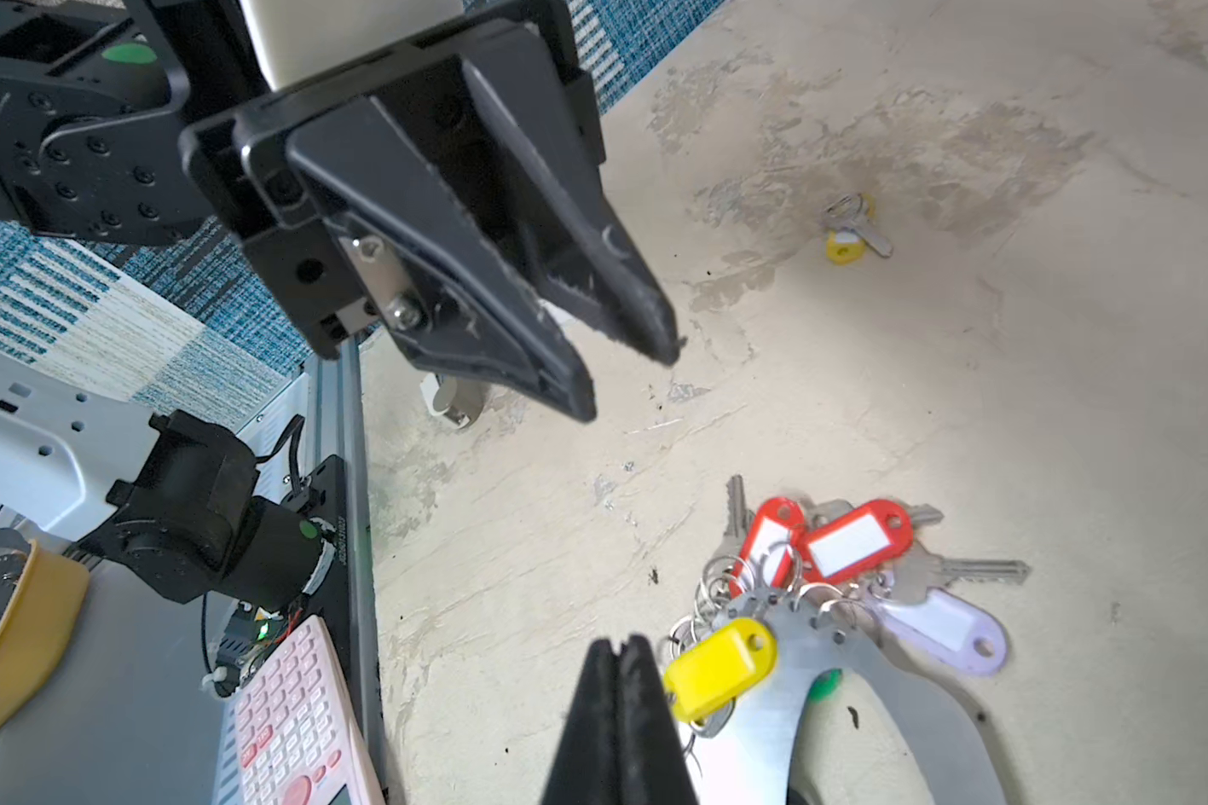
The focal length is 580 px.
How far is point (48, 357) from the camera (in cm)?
58.5
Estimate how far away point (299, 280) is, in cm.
14.8
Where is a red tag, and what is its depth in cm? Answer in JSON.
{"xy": [862, 540], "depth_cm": 23.3}
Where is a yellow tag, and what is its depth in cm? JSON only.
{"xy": [725, 663], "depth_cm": 22.9}
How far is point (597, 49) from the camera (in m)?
0.647
